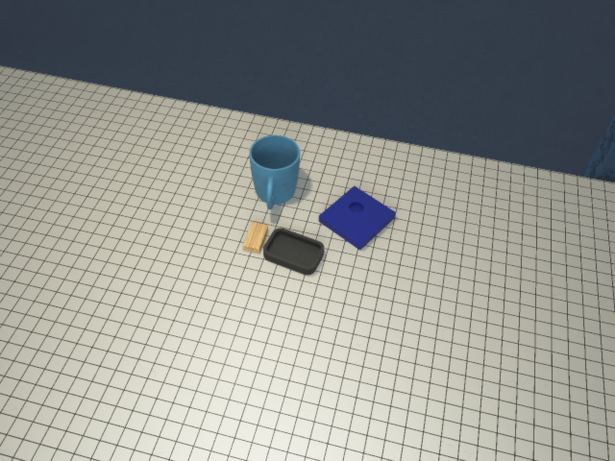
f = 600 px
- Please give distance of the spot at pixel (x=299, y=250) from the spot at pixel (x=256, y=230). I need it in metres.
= 0.084
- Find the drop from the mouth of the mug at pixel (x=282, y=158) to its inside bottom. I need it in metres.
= 0.094
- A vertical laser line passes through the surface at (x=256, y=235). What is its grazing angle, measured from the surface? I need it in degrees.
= 90
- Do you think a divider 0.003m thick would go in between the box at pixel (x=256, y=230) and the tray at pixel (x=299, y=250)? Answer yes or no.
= yes
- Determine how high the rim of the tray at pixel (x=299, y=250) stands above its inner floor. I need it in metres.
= 0.011
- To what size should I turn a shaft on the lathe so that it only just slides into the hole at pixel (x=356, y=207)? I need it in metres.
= 0.027
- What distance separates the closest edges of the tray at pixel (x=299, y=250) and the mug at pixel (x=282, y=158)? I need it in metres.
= 0.037
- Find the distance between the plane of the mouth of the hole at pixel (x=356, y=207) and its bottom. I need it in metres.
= 0.009
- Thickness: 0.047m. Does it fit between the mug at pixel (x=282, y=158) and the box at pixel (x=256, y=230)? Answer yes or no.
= no
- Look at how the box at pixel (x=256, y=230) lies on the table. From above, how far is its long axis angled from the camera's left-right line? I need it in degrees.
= 77
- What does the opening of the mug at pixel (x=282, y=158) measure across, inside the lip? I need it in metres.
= 0.083
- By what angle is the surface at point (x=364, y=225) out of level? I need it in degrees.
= 0
